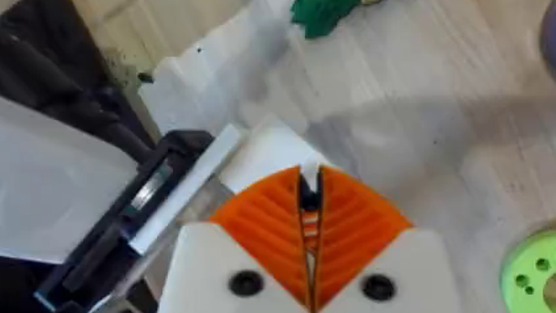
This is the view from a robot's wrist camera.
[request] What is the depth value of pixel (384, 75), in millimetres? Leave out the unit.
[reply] 377
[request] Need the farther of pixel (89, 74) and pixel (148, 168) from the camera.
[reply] pixel (89, 74)
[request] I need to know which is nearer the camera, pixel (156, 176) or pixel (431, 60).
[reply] pixel (156, 176)
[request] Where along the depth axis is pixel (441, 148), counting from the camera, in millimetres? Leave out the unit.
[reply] 372
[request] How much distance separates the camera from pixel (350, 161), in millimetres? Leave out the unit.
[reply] 390
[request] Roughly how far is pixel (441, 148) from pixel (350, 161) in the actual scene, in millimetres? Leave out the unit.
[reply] 72
